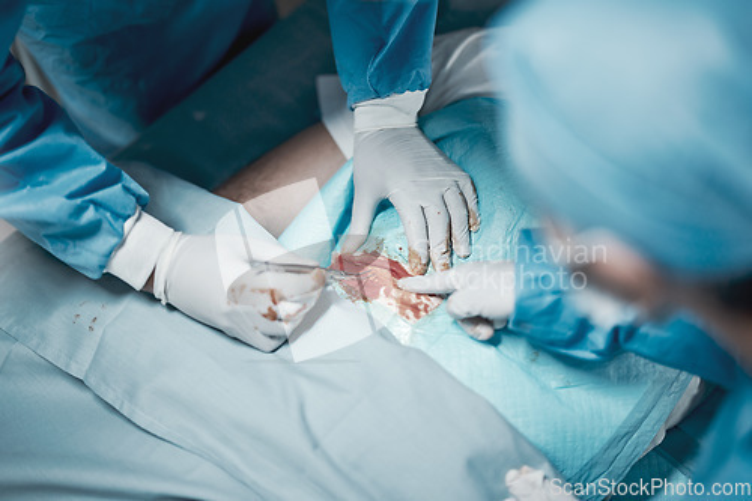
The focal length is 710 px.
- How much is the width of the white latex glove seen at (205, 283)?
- Maybe 8.9 cm.
